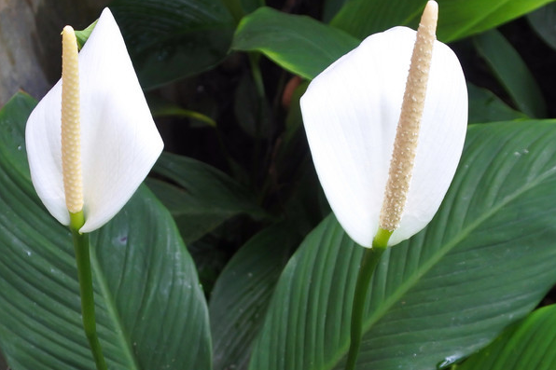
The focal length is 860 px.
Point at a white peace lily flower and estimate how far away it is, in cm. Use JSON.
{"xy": [388, 133], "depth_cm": 50.1}
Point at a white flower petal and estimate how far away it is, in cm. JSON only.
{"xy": [112, 126], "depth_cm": 48.2}
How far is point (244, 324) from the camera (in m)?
0.980
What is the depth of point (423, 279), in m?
0.763
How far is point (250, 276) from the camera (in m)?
1.052
